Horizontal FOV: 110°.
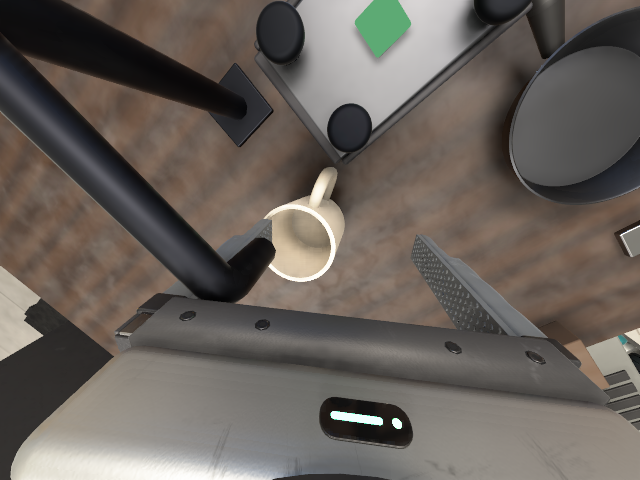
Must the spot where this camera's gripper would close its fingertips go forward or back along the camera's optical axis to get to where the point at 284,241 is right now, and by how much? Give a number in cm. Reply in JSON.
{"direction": "forward", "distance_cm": 5.7}

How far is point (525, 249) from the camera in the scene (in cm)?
27.1

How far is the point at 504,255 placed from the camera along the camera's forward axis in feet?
0.908

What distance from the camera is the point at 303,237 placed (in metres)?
0.294

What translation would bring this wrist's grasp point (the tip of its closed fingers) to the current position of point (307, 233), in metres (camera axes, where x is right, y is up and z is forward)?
(-0.036, 0.007, 0.084)

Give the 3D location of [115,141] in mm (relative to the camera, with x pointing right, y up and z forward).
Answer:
(-262, 126, 290)

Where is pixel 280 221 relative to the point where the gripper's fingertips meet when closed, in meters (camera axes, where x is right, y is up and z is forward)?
(-0.064, 0.020, 0.045)

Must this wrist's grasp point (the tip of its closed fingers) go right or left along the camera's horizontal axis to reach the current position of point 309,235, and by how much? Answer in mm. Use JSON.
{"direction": "left", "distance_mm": 33}

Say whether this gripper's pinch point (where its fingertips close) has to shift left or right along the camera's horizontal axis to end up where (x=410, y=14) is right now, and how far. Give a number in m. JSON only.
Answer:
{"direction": "right", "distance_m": 0.028}

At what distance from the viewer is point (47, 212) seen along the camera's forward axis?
343 millimetres

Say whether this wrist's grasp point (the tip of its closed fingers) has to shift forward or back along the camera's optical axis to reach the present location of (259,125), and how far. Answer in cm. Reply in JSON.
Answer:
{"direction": "forward", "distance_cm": 5.1}

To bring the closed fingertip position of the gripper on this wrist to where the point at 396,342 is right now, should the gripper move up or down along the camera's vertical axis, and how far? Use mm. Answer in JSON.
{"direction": "down", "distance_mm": 32}

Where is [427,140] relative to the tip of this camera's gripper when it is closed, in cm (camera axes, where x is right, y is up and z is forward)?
(9.6, 10.7, 3.7)

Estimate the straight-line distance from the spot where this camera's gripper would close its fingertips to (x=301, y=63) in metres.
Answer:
0.131

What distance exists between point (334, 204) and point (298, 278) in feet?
0.319

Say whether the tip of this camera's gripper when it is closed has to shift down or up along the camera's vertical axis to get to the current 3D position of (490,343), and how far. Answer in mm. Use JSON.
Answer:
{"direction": "down", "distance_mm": 33}

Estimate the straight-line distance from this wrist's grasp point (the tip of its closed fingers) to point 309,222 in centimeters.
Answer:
8.8

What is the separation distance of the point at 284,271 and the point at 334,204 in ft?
0.317

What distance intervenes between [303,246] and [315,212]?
0.100 meters

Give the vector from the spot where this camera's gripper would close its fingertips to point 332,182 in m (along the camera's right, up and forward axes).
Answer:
(-0.007, 0.060, 0.034)
